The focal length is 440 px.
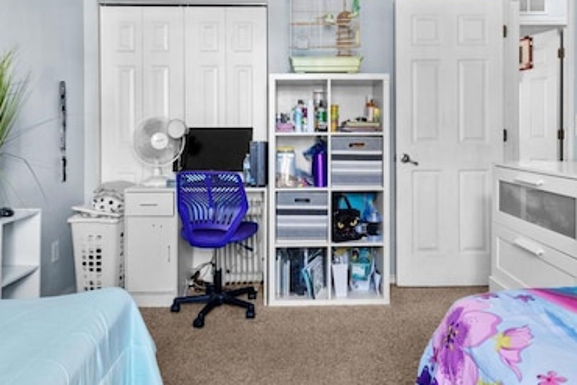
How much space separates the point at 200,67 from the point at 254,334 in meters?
2.10

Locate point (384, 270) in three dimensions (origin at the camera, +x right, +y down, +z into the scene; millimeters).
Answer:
(676, 531, 3096)

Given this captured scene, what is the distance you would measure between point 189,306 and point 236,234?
685 millimetres

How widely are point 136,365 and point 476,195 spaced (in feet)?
9.14

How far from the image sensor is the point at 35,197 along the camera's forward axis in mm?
2957

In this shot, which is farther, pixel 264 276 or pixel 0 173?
pixel 264 276

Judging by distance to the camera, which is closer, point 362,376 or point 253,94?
point 362,376

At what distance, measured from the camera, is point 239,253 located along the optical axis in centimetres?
367

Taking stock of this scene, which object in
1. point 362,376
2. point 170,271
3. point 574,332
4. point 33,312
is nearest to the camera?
point 574,332

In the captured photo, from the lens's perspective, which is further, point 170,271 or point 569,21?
point 170,271

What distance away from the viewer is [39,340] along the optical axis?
3.99 feet

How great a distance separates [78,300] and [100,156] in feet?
7.79

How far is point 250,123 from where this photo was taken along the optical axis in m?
3.58

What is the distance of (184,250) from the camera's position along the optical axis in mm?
3470

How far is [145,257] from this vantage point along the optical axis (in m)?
3.18

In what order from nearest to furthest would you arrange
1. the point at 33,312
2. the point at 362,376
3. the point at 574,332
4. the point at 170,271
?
the point at 574,332 < the point at 33,312 < the point at 362,376 < the point at 170,271

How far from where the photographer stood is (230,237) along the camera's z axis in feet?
9.59

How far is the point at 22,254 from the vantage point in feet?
7.57

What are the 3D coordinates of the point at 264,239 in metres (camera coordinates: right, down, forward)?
(-0.18, 0.34, 3.40)

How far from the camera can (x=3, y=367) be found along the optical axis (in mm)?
1086

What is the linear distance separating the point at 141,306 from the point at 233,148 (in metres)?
1.33

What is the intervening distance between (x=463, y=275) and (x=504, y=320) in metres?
2.43

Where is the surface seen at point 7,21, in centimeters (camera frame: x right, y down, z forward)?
(-169, -104, 260)
